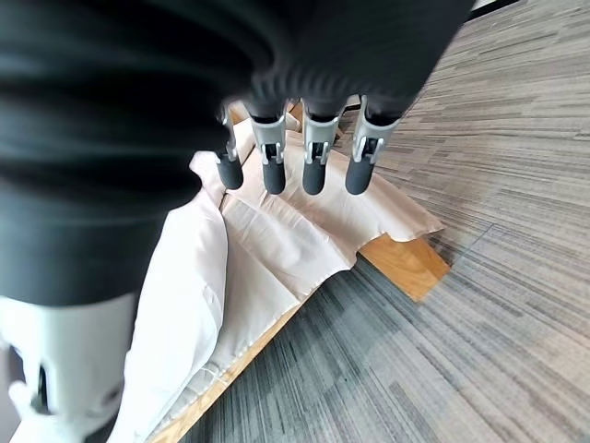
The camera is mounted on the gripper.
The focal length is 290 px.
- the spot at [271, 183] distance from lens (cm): 16.3
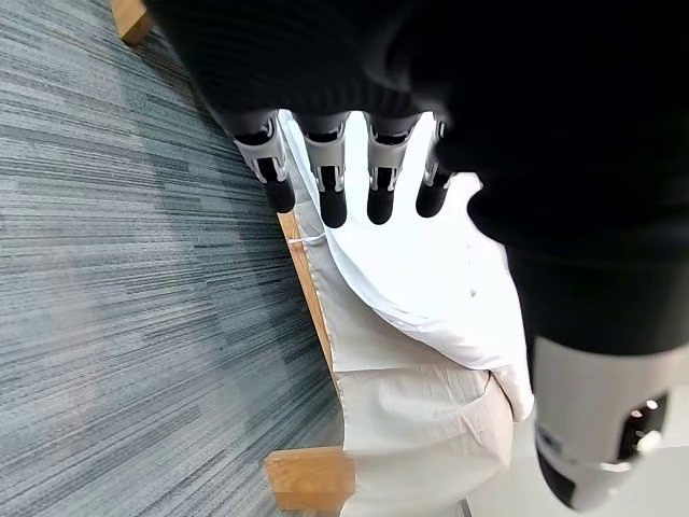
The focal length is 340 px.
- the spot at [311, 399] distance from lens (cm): 101.0
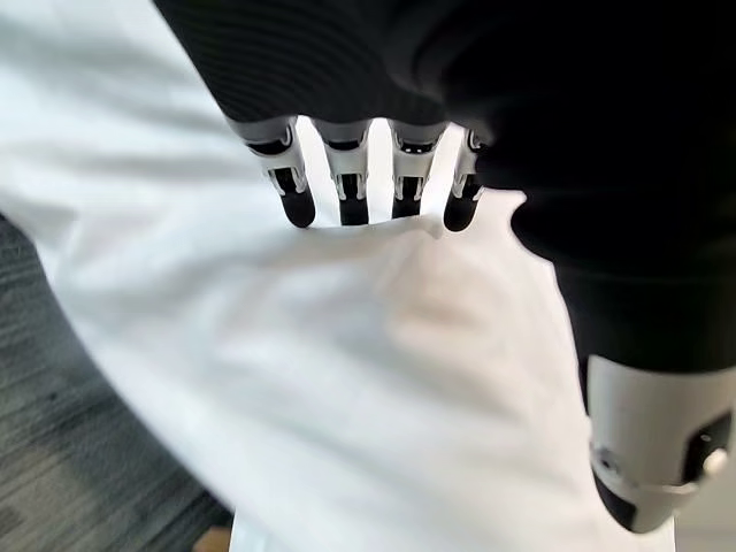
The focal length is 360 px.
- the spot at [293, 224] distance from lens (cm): 16.4
